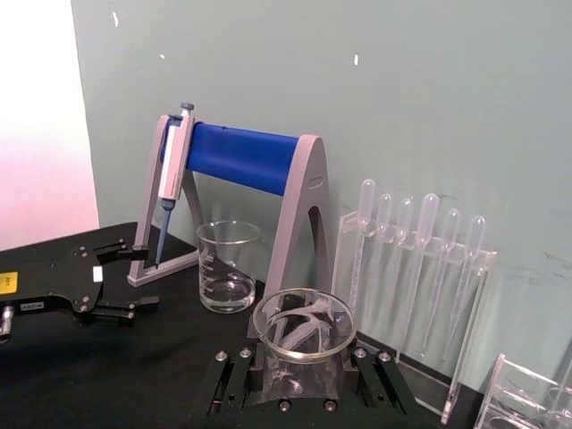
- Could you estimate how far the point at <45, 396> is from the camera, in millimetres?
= 367
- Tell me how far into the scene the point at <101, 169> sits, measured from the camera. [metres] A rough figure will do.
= 0.97
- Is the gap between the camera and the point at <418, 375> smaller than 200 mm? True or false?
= false
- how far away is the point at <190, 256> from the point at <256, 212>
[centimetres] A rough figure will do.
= 17
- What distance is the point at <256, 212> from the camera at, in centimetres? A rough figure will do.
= 60
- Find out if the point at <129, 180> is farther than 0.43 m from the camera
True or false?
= true
